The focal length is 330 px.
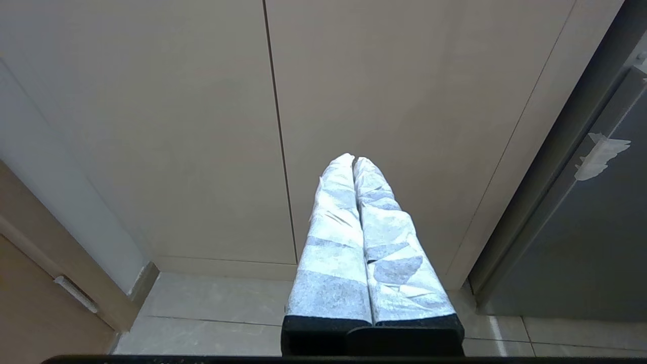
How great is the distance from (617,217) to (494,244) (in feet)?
0.884

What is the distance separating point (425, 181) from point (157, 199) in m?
0.646

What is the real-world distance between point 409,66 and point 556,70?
240 mm

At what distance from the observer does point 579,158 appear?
0.587 metres

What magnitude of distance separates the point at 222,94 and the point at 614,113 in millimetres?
646

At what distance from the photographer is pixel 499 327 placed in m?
0.977

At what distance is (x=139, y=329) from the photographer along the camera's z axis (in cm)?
99.2

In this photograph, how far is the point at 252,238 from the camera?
93.4 centimetres

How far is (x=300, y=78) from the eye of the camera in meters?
0.574

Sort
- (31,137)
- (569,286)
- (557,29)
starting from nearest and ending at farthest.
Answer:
(557,29) → (31,137) → (569,286)

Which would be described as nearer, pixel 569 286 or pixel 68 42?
pixel 68 42

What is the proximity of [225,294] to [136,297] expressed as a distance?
0.261 m

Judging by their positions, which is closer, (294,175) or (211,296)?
(294,175)

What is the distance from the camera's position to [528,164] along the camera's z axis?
679 millimetres

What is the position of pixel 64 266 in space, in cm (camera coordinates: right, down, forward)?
(-56.4, 18.7, 72.7)

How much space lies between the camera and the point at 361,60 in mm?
545

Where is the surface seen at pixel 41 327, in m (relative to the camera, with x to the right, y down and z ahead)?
(-0.590, 0.310, 0.699)

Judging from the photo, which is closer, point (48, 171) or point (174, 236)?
point (48, 171)

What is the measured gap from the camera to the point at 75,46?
1.808 feet

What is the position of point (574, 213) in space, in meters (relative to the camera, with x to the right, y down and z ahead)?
(0.501, 0.064, 0.648)

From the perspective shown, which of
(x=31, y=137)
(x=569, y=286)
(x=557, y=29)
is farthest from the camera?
(x=569, y=286)

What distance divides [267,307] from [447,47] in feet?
2.825

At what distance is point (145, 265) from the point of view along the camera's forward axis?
1.044 m
